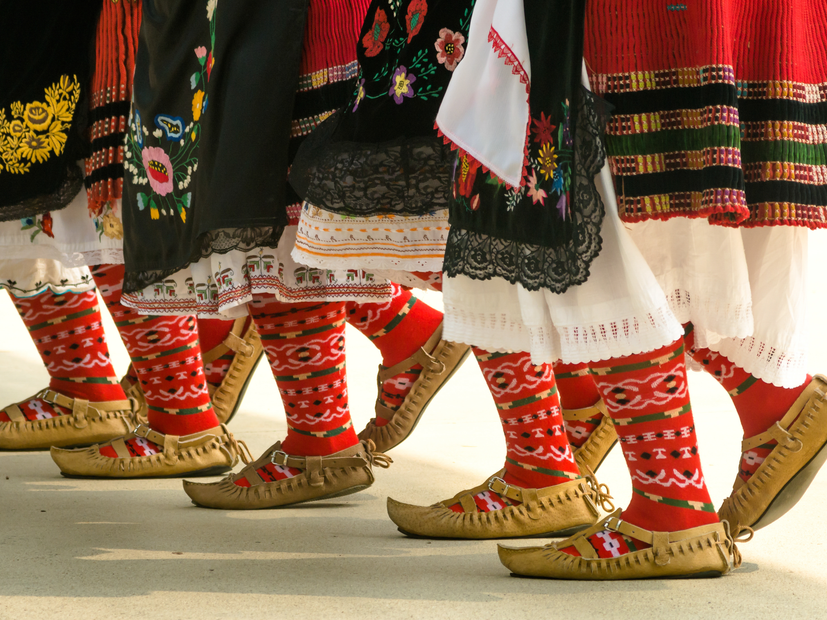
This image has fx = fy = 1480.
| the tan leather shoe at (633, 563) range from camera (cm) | 158.7 |
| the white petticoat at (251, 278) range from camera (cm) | 181.9 |
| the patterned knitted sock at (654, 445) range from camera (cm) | 157.1 |
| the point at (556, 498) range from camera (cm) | 177.3 |
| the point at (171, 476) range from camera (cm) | 216.8 |
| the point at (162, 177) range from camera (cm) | 187.4 |
